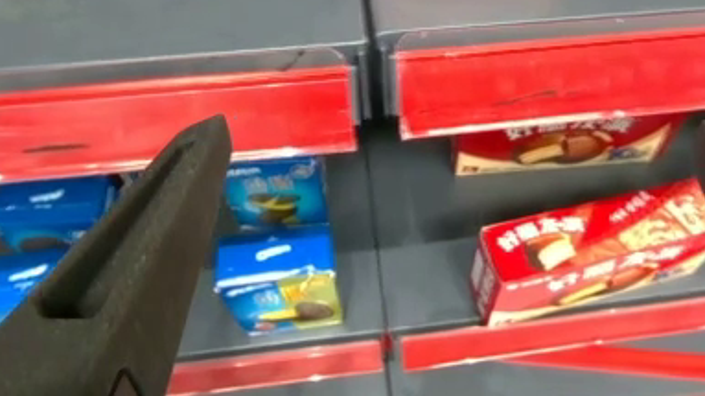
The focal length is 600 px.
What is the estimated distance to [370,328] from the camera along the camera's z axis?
0.607 meters

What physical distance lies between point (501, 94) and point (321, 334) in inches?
15.84

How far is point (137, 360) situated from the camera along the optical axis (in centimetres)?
8.7

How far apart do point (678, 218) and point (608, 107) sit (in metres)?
0.310

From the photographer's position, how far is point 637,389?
747mm

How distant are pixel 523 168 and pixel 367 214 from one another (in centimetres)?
18.5

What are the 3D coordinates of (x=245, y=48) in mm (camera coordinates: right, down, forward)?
(-44, -62, 252)

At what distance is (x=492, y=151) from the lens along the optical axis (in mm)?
637

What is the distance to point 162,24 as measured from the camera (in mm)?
263

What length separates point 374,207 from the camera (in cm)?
67.1

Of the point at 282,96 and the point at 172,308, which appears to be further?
the point at 282,96

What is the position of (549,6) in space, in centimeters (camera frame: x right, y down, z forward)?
(8.5, -8.3, 24.7)

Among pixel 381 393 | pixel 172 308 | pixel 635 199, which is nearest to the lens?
pixel 172 308

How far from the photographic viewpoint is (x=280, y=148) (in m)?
0.271

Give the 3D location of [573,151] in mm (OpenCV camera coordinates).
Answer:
(246, -51, 643)

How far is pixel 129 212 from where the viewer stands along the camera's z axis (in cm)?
9.7

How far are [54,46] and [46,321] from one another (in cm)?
21.6

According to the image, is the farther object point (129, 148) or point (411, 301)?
point (411, 301)

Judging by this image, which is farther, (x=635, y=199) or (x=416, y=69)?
(x=635, y=199)

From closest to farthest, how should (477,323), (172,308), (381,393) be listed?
(172,308), (477,323), (381,393)

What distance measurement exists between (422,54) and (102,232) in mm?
177

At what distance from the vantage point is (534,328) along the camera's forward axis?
23.28 inches

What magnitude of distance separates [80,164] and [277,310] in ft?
1.047
